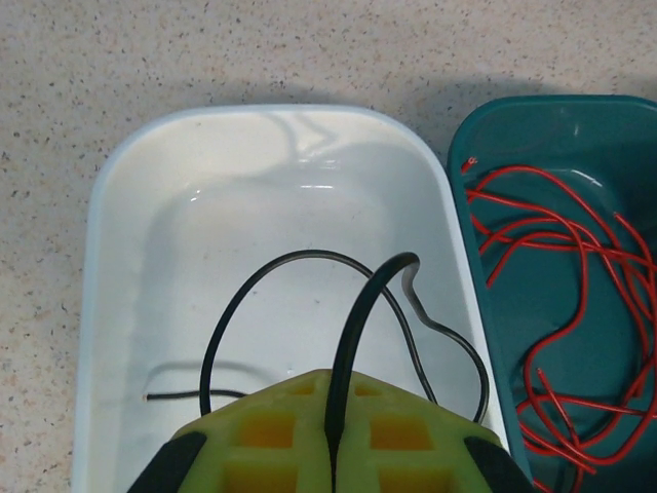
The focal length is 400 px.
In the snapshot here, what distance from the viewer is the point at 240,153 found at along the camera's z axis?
0.707 ft

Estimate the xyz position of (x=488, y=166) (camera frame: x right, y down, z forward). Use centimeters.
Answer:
(10.6, -5.2, 26.4)

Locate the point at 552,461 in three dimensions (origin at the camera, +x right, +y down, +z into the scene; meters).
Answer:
(0.124, 0.119, 0.219)

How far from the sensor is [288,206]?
9.61 inches

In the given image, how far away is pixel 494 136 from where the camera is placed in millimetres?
233

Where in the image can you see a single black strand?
(354,308)

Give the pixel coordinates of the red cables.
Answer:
[584,269]

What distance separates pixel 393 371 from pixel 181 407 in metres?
0.11

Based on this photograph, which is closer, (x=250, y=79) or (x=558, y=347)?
(x=558, y=347)

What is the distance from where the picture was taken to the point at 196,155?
0.21 metres

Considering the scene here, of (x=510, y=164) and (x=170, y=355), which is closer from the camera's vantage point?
(x=170, y=355)

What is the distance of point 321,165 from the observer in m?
0.23

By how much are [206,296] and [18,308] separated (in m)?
0.10

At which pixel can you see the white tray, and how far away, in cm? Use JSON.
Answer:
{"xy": [128, 308], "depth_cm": 18.6}

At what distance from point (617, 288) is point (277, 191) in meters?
0.23

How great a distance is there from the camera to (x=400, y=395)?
0.250ft

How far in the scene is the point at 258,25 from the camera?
0.29 metres

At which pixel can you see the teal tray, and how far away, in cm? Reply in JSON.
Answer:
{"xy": [534, 118], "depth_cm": 22.8}

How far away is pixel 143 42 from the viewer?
0.27 m

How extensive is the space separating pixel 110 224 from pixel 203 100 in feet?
0.42

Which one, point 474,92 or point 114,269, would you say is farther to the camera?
point 474,92
